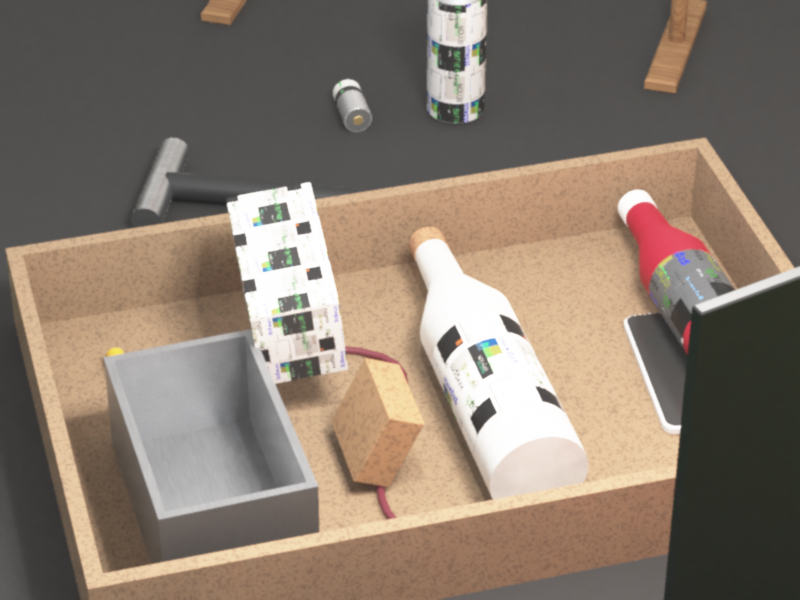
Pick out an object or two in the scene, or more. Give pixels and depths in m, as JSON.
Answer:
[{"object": "box", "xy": [288, 282], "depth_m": 1.763}, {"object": "bottle", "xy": [493, 379], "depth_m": 1.754}]

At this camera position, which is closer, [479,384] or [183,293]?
[479,384]

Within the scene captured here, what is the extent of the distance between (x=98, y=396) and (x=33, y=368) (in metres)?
0.087

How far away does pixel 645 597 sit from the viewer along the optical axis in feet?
5.515

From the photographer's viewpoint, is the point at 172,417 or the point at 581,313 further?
the point at 581,313

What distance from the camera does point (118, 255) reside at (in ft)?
6.252

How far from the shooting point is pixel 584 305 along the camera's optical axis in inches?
76.59

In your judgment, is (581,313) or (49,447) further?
(581,313)

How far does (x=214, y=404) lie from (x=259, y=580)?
0.222 meters

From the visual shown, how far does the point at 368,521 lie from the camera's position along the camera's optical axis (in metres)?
1.739

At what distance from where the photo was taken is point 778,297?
3.854ft

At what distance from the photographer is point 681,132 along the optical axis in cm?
215.5

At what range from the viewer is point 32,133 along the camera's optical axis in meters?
2.153

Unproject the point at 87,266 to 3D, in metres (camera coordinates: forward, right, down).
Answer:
(1.904, -0.253, -0.027)

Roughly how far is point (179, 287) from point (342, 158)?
251 mm

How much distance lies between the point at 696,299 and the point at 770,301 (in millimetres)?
672

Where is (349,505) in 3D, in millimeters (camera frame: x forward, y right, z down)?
(1753, -38, 153)

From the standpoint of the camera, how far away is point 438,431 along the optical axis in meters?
1.820
